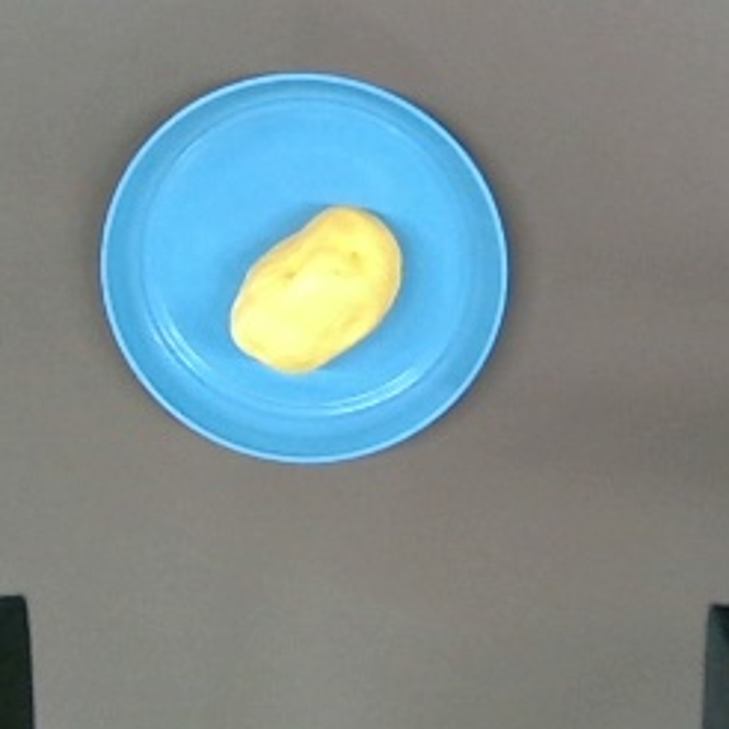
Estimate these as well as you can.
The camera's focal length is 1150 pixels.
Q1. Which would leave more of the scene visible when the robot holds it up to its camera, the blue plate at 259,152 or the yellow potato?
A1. the yellow potato

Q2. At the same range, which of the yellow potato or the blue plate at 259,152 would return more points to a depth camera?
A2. the blue plate

